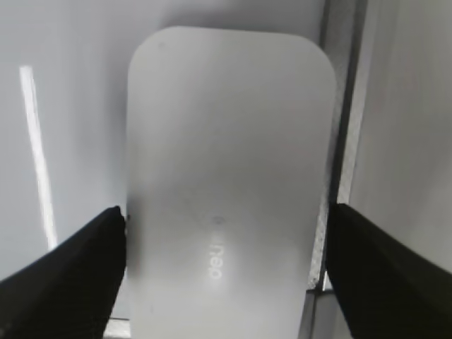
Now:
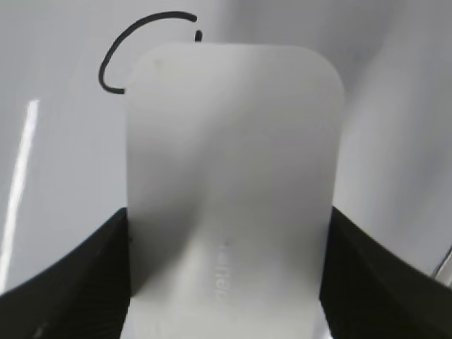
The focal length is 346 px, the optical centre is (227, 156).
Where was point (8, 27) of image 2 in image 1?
out of view
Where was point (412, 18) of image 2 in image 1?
out of view
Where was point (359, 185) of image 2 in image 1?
out of view
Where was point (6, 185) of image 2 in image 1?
out of view
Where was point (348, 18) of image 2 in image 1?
out of view
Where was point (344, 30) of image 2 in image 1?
out of view
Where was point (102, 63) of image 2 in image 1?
out of view
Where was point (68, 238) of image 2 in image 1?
out of view
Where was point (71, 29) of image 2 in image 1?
out of view
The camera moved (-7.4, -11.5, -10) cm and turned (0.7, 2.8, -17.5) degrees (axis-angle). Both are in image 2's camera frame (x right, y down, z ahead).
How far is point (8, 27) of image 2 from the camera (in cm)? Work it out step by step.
In image 1: out of view, so can't triangulate
Estimated depth ~ 22.4 cm
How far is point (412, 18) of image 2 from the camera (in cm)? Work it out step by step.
In image 1: out of view, so can't triangulate
Estimated depth ~ 19.4 cm
